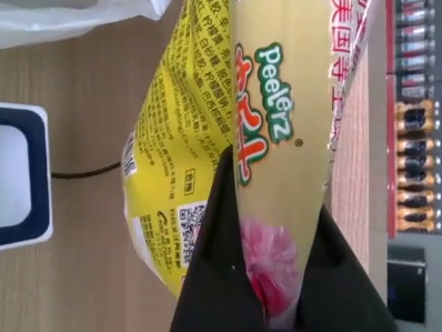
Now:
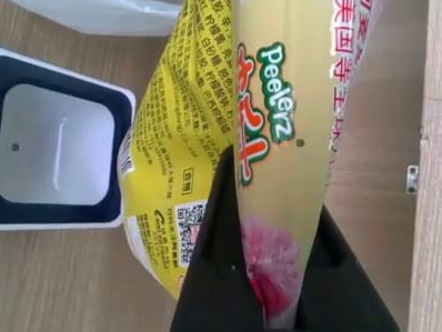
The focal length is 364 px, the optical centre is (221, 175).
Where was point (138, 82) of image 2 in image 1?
[59, 87]
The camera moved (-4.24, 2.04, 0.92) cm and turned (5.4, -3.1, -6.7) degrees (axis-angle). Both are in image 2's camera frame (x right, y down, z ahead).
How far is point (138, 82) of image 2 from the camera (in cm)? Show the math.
Same point in image 1: (59, 87)
Lens distortion: small
Corrected for the turn = (59, 87) rotated by (-5.4, 3.1, 6.7) degrees = (94, 108)
Shift in x = 94 - 138 = -44 px
Pixels from centre = 94 - 221 = -127 px
Depth = (focal length · move right - pixels from centre · move ahead) / shift = (364 · (-4.24) - (-127) · 0.92) / (-44) = (-1543.36 - (-116.84)) / (-44) = -1426.52 / (-44) = 32.4 cm
